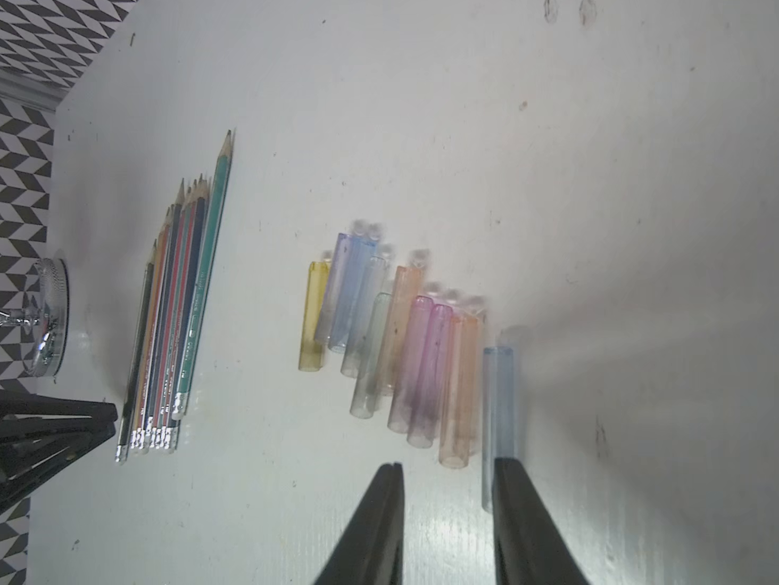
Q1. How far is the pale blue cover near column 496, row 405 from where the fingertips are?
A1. 3.5 cm

